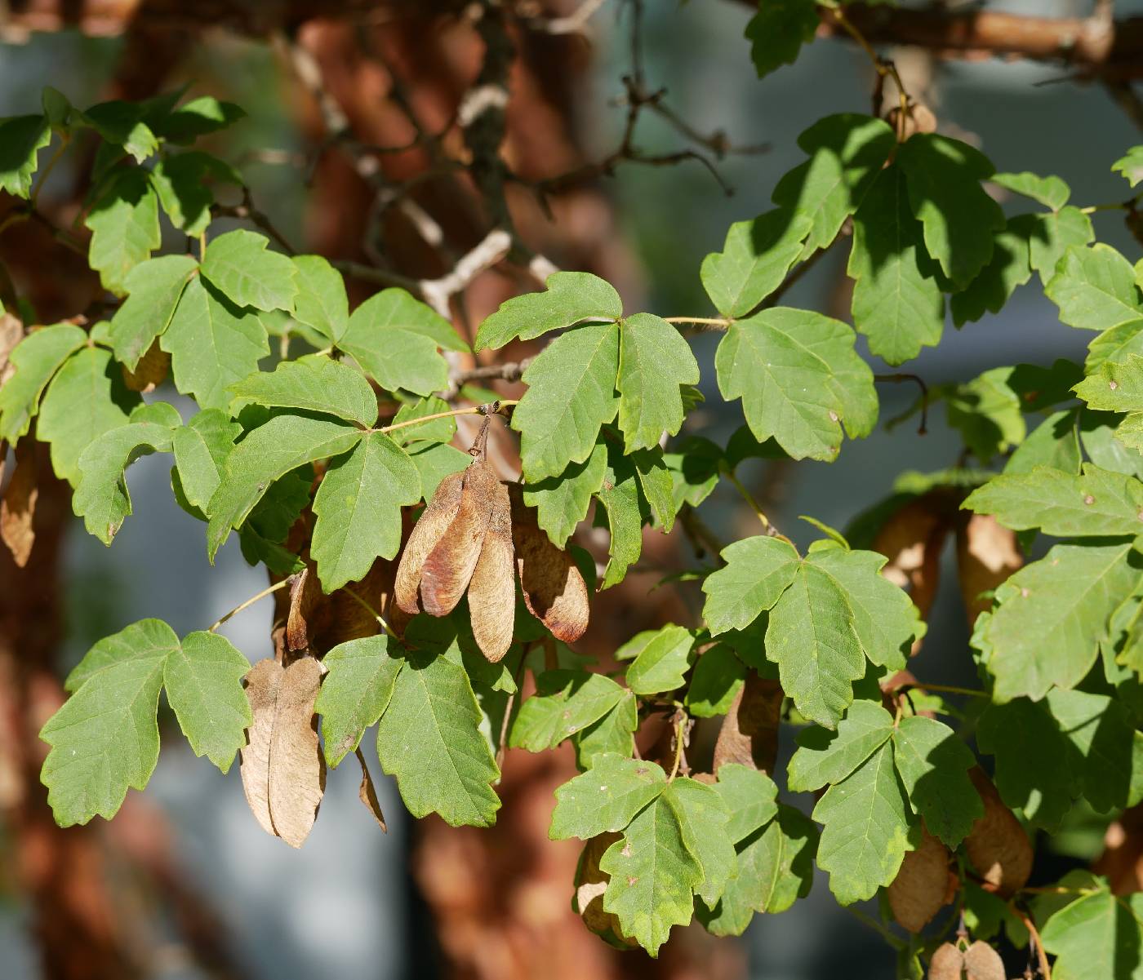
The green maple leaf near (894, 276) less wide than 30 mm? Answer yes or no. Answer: yes
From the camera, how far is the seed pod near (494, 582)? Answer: The depth of the seed pod near (494, 582) is 331 mm.
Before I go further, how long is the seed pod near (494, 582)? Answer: Along its longest axis, the seed pod near (494, 582) measures 35 mm.
